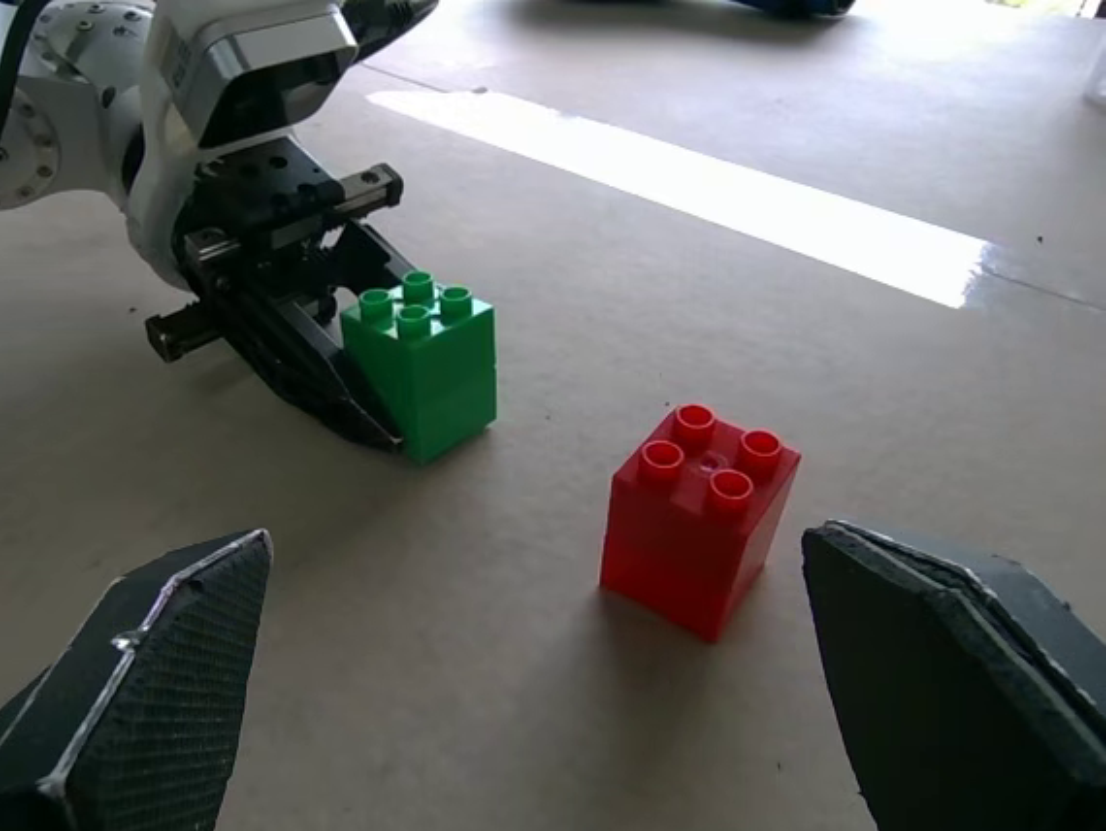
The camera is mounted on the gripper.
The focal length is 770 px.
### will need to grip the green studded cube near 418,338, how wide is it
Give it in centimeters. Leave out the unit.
3.9

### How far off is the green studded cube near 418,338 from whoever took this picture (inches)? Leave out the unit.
8.1

